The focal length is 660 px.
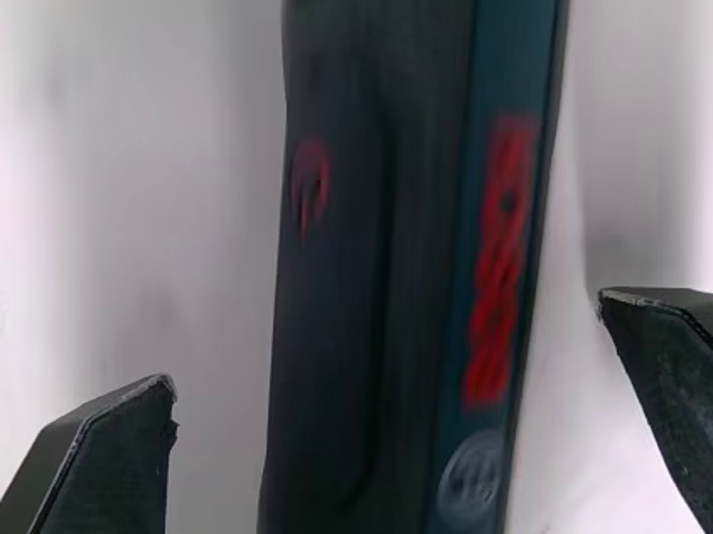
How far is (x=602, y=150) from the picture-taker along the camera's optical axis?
0.108 m

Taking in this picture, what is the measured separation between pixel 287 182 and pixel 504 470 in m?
0.054

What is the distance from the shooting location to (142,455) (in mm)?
89

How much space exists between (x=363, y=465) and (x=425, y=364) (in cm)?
1.6

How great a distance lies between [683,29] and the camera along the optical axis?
0.344 ft

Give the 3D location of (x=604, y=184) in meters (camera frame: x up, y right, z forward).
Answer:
(0.013, 0.040, 0.108)

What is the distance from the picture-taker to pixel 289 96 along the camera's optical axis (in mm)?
94

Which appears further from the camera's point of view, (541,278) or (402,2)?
(541,278)

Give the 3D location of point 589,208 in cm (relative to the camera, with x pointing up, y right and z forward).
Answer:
(0.9, 3.8, 10.9)

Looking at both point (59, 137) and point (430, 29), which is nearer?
point (430, 29)

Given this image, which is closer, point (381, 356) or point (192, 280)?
point (381, 356)

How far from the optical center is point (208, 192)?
0.113 m

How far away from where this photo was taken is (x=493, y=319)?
9.4cm

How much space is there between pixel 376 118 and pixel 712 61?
0.057m

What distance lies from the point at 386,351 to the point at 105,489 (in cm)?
3.8

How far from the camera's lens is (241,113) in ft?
0.363

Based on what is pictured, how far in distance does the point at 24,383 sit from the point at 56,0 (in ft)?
0.226

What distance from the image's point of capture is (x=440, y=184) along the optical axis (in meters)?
0.085

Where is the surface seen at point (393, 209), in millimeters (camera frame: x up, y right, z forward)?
(7, 5, 84)

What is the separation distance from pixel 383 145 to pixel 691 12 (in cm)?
5.7

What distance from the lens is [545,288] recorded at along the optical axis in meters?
0.110
